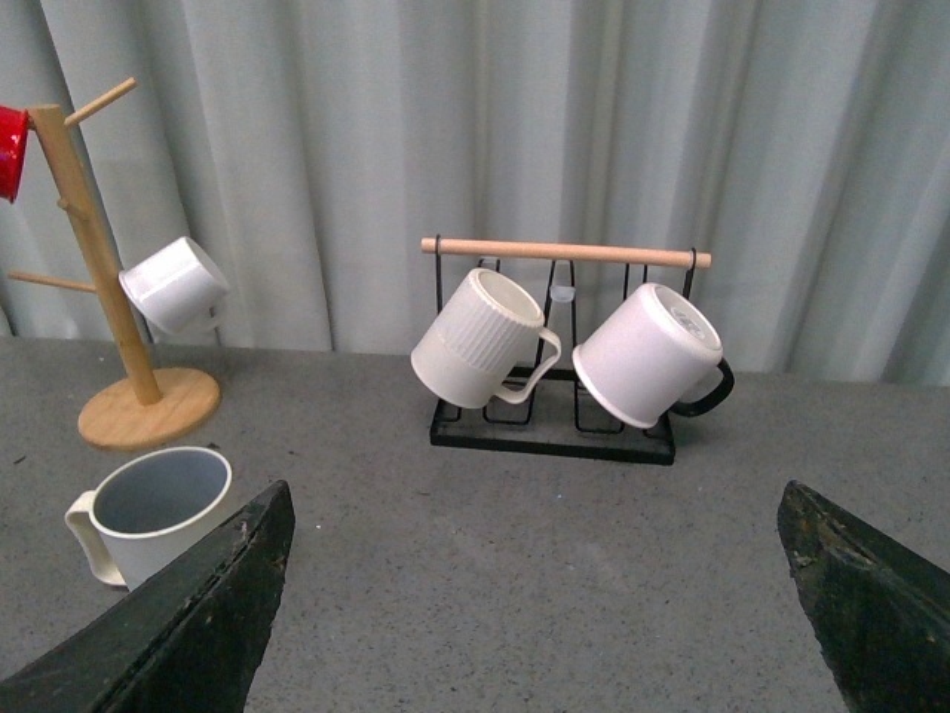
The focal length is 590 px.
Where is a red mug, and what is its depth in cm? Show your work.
Location: (15, 122)
Edges: (14, 110), (14, 199)
Size in the image = 199 − 110 = 89 px
Physical size ≈ 6.5 cm
Depth = focal length × physical size / size in the image = 590 × 6.5 / 89 = 43.1 cm
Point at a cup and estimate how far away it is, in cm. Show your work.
Location: (490, 323)
Edges: (450, 403), (528, 295)
Size in the image = √((528 − 450)² + (403 − 295)²) = 133 px
Physical size ≈ 11.5 cm
Depth = focal length × physical size / size in the image = 590 × 11.5 / 133 = 51.0 cm
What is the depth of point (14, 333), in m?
0.753
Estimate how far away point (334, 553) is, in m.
0.445
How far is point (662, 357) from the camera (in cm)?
45.0
